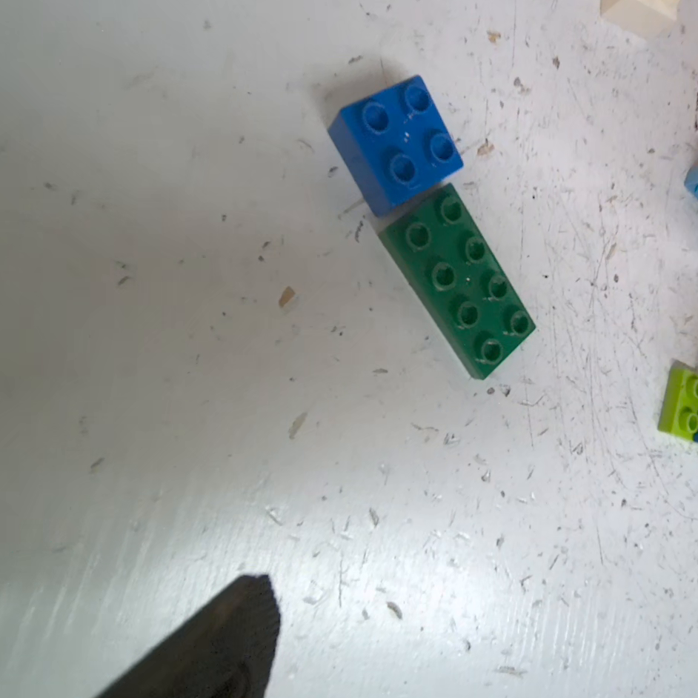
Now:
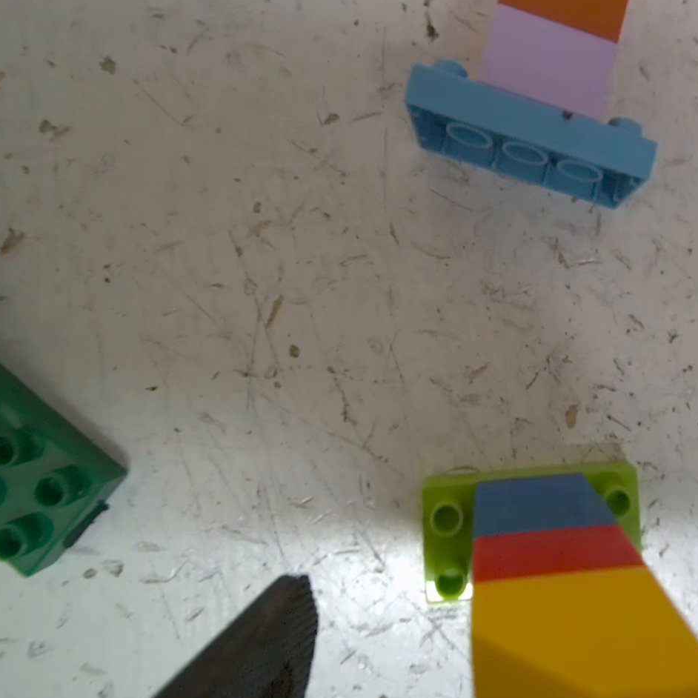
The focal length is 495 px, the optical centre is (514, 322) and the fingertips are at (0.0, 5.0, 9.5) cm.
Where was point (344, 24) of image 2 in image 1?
[663, 101]
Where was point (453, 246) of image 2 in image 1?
[688, 245]
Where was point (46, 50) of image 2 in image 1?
[525, 33]
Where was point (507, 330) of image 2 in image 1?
out of view
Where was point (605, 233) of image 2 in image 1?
out of view
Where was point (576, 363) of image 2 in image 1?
out of view
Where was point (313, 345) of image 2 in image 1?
[624, 278]
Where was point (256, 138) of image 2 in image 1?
[618, 145]
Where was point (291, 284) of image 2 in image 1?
[620, 238]
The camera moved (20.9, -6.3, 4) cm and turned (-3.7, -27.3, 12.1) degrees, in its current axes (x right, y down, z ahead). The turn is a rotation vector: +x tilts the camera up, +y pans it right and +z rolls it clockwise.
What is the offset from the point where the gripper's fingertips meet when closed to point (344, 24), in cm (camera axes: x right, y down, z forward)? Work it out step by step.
Same point in image 1: (663, 101)
Lens distortion: small
Without the rotation = (663, 101) rotated by (3.7, 27.3, -12.1) degrees = (922, -80)
Disparity in x = 922 − 344 = 578 px
Pixels from centre = 922 − 514 = 408 px
Depth = (focal length × move right − pixels from centre × move ahead) / disparity = (495 × 20.9 − 408 × 4) / 578 = (10345.5 − 1632) / 578 = 8713.5 / 578 = 15.1 cm
Right of the camera ≈ -5.2 cm
Down from the camera ≈ -8.6 cm
Offset = (right, down, depth) − fingertips = (-5.2, -8.6, 15.1) − (0.0, 5.0, 9.5) = (-5.2, -13.6, 5.6) cm
Is that point where the fingertips would close? no
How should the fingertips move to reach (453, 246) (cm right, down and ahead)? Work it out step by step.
Same point in image 1: (688, 245)
Lens distortion: small
Without the rotation = (688, 245) rotated by (3.7, 27.3, -12.1) degrees = (1007, 97)
Disparity in x = 1007 − 453 = 554 px
Pixels from centre = 1007 − 514 = 493 px
Depth = (focal length × move right − pixels from centre × move ahead) / disparity = (495 × 20.9 − 493 × 4) / 554 = (10345.5 − 1972) / 554 = 8373.5 / 554 = 15.1 cm
Right of the camera = (x − centre x) × depth / focal length = (453 − 514) × 15.1 / 495 = -1.9 cm
Down from the camera = (y − centre y) × depth / focal length = (246 − 322) × 15.1 / 495 = -2.3 cm
Offset = (right, down, depth) − fingertips = (-1.9, -2.3, 15.1) − (0.0, 5.0, 9.5) = (-1.9, -7.3, 5.6) cm
Is that point where the fingertips would close? no
